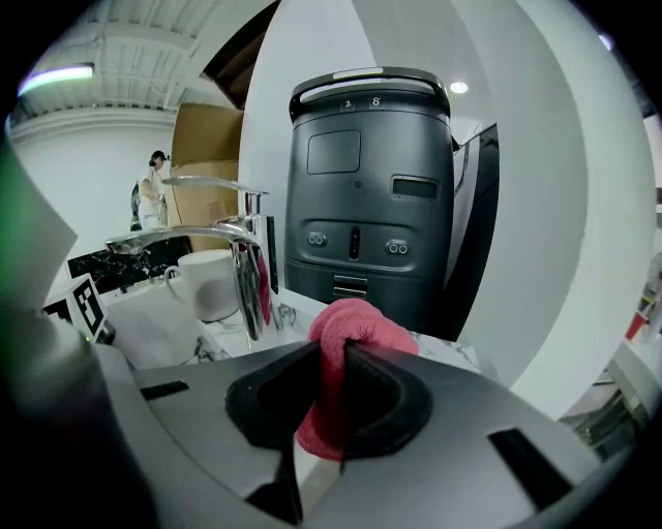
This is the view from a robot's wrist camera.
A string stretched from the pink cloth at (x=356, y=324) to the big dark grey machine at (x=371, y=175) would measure 383 millimeters.
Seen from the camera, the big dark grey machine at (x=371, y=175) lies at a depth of 363 millimeters.
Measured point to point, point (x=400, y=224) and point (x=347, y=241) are 150 millimeters apart.
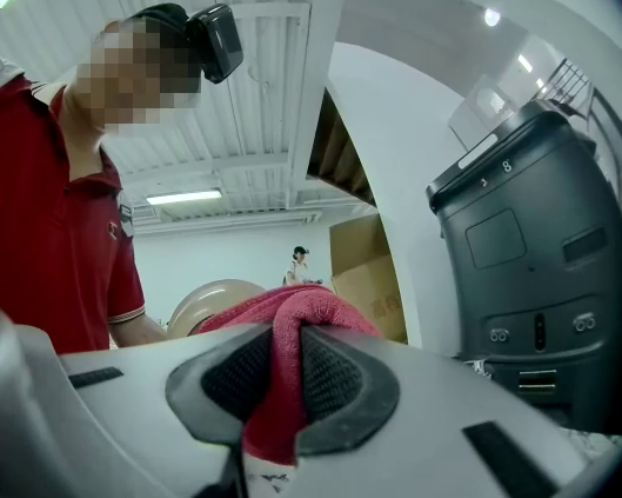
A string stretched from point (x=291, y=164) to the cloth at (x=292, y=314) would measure 2399 millimeters.
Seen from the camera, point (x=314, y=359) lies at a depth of 91 millimeters.
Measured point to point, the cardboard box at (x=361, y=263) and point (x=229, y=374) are 925 millimeters apart.
